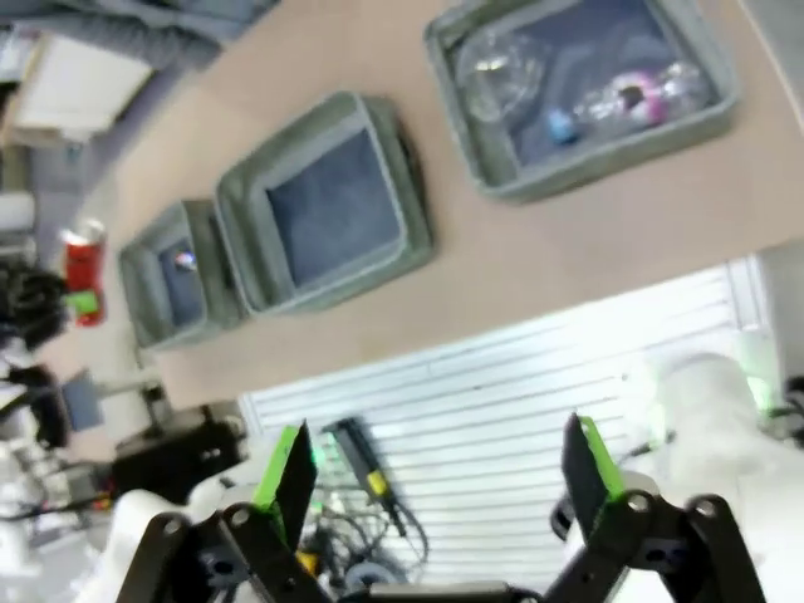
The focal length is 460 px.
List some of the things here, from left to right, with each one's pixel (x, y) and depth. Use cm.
- gray fabric bin: [170, 305]; 87.5 cm
- gray fabric bin: [327, 211]; 62.7 cm
- gray fabric bin: [496, 170]; 47.9 cm

